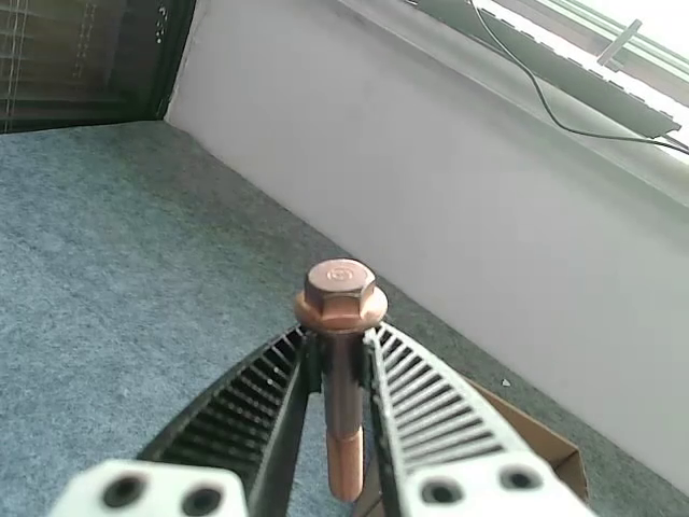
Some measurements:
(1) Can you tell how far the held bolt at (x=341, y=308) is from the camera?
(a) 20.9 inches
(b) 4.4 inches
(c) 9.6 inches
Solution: (b) 4.4 inches
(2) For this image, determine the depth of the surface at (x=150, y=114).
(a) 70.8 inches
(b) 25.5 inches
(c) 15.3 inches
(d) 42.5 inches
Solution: (b) 25.5 inches
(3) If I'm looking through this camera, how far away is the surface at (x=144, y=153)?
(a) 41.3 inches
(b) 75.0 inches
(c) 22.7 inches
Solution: (c) 22.7 inches
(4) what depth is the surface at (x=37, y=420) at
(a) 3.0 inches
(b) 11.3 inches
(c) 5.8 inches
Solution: (b) 11.3 inches
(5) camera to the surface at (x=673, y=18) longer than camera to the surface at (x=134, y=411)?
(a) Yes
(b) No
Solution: (a) Yes
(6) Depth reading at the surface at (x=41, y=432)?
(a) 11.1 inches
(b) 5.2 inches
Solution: (a) 11.1 inches
